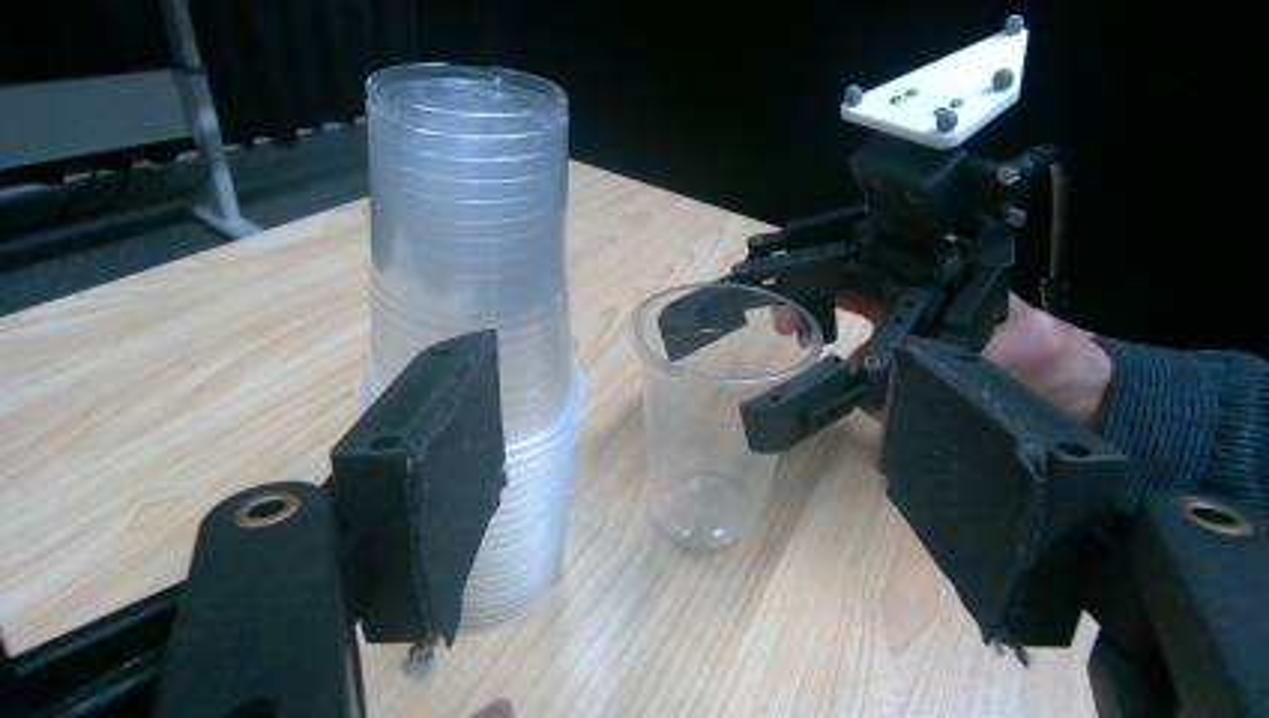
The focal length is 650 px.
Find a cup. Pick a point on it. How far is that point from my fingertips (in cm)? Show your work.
Where the fingertips would meet: at (689, 402), depth ≈ 11.4 cm
Cup: at (716, 351), depth ≈ 28.1 cm
Ahead = object depth - fingertip depth = 28.1 - 11.4 = 16.7 cm
Right of the fingertips ≈ 2.6 cm
Down from the fingertips ≈ -1.1 cm
Total distance = sqrt(ahead^2 + right^2 + down^2) = sqrt(16.7^2 + 2.6^2 + (-1.1)^2) = 16.9 cm
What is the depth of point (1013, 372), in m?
0.272
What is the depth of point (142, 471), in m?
0.282
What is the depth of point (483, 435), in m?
0.095
